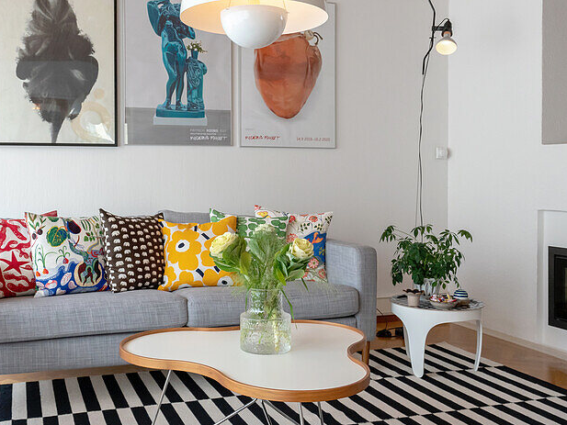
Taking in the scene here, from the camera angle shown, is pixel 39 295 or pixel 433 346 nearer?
pixel 39 295

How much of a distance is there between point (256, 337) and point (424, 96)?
335cm

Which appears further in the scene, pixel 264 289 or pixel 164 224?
pixel 164 224

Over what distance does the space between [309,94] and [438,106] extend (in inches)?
45.6

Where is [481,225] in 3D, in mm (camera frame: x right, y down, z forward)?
(1532, 99, 5033)

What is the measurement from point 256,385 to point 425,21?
4.00 m

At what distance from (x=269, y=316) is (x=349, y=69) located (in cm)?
304

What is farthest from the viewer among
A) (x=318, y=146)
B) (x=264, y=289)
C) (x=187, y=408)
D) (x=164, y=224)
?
(x=318, y=146)

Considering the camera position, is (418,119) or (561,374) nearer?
(561,374)

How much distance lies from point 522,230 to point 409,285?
104 centimetres

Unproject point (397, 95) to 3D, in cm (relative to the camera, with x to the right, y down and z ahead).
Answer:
(92, -94, 524)

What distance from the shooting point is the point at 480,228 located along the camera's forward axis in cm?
504

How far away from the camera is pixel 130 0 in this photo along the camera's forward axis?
178 inches

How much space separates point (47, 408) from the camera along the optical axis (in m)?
3.26

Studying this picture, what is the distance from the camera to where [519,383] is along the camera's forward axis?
11.9ft

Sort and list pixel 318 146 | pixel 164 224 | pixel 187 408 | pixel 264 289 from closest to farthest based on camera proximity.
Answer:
1. pixel 264 289
2. pixel 187 408
3. pixel 164 224
4. pixel 318 146

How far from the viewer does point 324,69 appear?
5.01m

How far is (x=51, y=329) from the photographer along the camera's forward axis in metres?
3.36

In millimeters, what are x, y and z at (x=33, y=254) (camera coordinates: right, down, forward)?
(-1368, 232, 3697)

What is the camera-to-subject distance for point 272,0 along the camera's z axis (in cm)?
246

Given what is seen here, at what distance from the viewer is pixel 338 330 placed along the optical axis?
9.68 feet

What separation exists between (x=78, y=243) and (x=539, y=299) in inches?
119

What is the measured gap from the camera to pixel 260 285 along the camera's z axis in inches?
97.8
